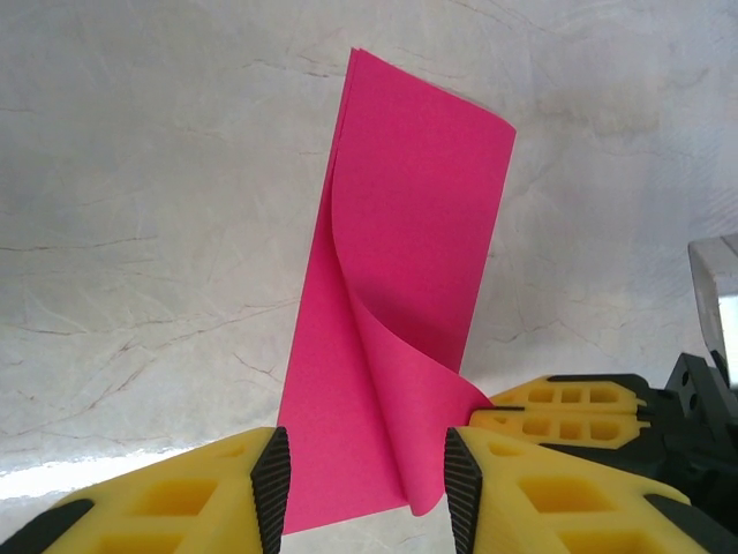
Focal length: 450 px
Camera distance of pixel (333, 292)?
~7.0 inches.
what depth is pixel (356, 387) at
~7.5 inches.
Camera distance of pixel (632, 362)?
~14.3 inches.
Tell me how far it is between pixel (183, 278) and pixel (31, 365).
~1.8 inches.
